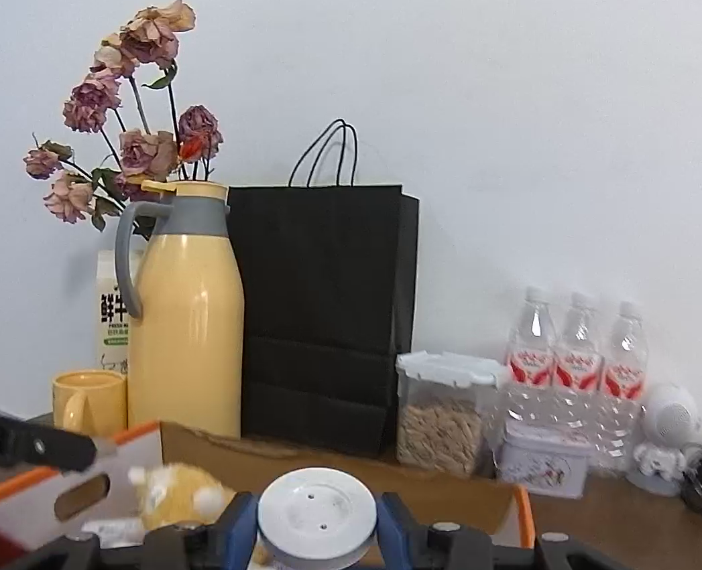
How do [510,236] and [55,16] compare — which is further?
[55,16]

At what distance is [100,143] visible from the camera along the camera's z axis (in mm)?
870

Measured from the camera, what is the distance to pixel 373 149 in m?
0.709

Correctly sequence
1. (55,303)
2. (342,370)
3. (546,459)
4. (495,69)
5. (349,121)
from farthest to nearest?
1. (55,303)
2. (349,121)
3. (495,69)
4. (342,370)
5. (546,459)

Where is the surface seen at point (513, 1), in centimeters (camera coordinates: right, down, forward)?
(24.5, -43.8, 63.6)

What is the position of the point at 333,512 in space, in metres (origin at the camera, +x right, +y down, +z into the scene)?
(-0.004, 0.061, 0.125)

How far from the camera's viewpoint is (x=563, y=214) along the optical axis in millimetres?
626

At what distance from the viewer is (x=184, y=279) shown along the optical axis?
0.524 m

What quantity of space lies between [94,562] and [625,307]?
643 millimetres

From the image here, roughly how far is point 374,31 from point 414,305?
42.8 cm

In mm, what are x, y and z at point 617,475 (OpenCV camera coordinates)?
(360, 234, 559)

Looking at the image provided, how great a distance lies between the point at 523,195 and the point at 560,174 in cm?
6.1

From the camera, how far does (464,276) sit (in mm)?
669

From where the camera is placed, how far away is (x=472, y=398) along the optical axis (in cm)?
52.7

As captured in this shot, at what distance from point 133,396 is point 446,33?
2.160ft

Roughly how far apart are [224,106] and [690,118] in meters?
0.716

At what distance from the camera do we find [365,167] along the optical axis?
0.712 m

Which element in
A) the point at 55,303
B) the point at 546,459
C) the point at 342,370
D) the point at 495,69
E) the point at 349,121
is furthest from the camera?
the point at 55,303

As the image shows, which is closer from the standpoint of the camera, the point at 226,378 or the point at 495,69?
the point at 226,378

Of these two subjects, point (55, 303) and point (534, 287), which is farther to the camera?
point (55, 303)

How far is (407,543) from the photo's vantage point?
0.094m

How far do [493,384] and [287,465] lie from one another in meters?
0.250

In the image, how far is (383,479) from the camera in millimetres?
373
